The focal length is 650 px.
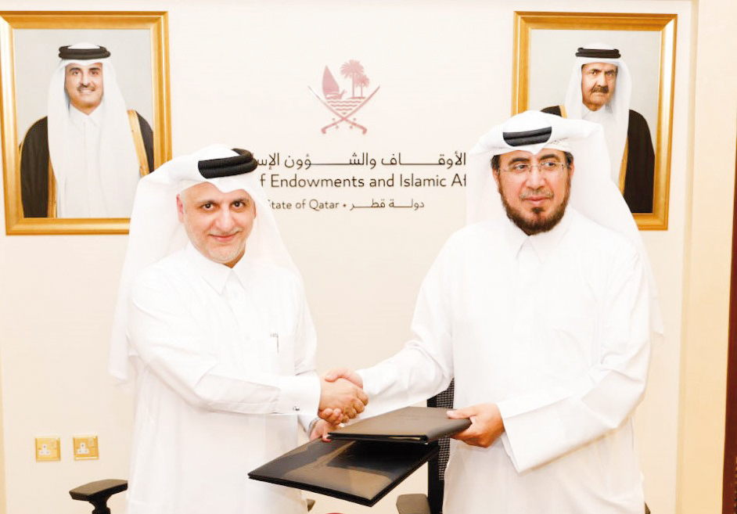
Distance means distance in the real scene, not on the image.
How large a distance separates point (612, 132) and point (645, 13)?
2.01ft

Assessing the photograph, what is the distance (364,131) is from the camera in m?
3.31

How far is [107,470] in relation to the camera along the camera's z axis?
11.1 ft

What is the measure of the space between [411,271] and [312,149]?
2.65 feet

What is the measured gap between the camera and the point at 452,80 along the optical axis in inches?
130

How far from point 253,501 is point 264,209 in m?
0.97

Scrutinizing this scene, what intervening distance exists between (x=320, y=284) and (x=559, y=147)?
1613mm

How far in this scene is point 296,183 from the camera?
130 inches

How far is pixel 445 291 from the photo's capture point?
2312 millimetres

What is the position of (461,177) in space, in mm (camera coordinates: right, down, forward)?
(482, -412, 3373)

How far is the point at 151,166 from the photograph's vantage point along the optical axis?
3232mm

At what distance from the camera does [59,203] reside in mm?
3221

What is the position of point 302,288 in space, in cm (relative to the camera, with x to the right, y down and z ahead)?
(-24, 12, 241)

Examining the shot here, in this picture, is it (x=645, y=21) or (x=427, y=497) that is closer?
(x=427, y=497)

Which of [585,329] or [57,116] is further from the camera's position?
[57,116]

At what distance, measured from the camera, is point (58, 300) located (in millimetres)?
3277

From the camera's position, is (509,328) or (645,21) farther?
(645,21)

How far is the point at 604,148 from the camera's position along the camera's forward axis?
7.04 ft

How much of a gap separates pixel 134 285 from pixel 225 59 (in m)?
1.50

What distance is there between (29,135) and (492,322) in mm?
2432

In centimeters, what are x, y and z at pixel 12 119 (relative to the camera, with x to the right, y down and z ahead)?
(-172, -67, 316)
